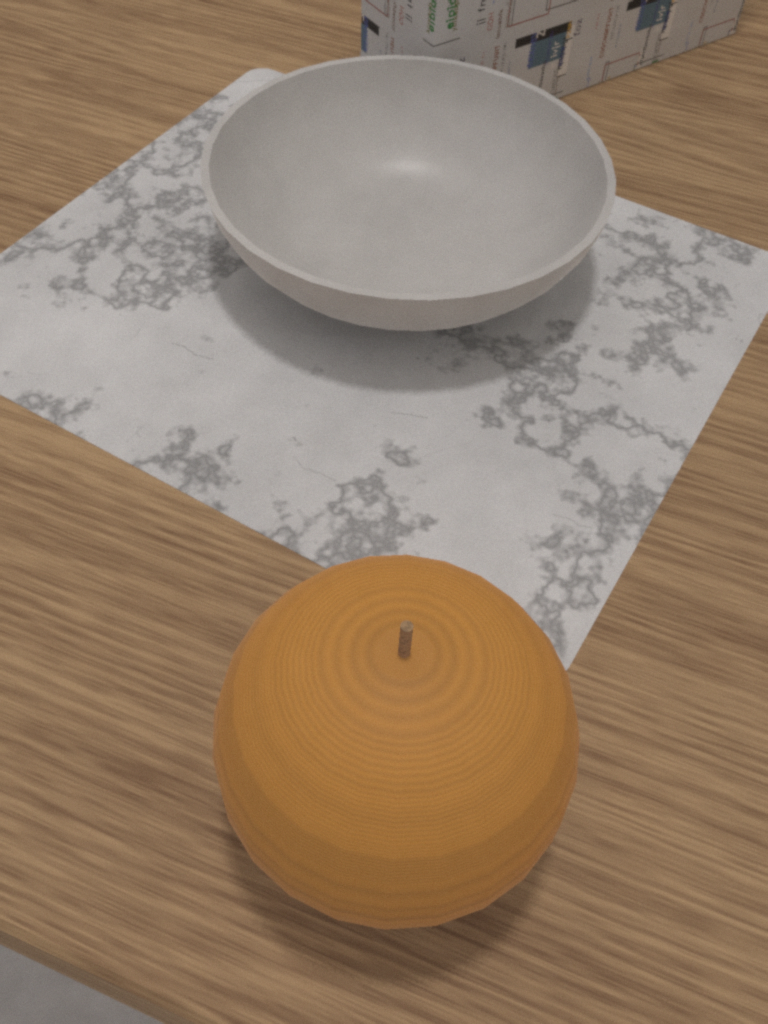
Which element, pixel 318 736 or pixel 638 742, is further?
pixel 638 742

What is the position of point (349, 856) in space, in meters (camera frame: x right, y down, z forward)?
(-0.007, 0.066, 0.192)

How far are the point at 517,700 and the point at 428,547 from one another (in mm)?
112

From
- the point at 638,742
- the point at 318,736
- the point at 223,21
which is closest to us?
the point at 318,736

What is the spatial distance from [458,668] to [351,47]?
388mm

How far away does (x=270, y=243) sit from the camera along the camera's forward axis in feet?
1.235

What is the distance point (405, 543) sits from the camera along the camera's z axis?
0.308m

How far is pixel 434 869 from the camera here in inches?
7.59

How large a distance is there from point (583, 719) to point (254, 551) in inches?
4.27

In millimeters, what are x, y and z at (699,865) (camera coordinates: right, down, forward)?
(79, 89, 252)

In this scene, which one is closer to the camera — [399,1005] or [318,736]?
[318,736]

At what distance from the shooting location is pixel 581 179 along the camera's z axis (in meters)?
0.378

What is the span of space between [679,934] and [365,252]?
0.261 meters

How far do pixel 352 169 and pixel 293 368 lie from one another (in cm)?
10.9

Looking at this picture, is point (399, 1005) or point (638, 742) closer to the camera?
point (399, 1005)

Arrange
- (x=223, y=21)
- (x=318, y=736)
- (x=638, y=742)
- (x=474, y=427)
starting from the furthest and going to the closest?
(x=223, y=21), (x=474, y=427), (x=638, y=742), (x=318, y=736)

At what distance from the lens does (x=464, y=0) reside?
1.295ft

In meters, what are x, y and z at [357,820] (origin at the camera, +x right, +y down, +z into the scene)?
(-0.005, 0.058, 0.190)

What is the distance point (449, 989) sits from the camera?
0.761 feet

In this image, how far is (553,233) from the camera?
0.379 m

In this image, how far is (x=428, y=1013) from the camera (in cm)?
22.9

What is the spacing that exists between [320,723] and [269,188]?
0.853 feet

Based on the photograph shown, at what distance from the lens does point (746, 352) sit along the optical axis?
0.366 meters
